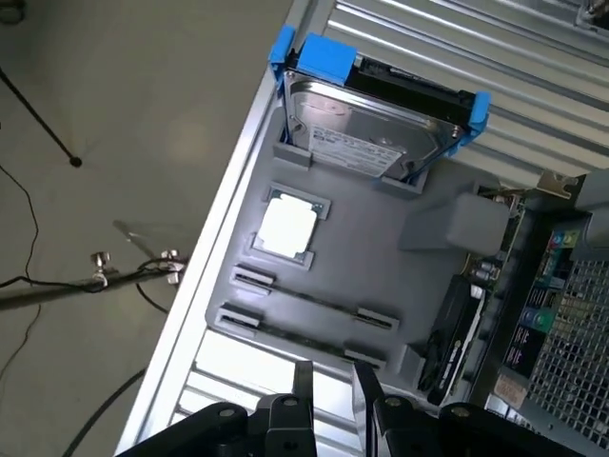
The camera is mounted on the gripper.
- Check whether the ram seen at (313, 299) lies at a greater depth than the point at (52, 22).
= No.
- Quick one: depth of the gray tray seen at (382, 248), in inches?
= 13.2
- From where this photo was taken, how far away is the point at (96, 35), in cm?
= 124.0
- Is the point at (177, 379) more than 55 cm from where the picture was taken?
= No.
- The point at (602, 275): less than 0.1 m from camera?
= No.
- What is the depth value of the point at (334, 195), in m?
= 0.337
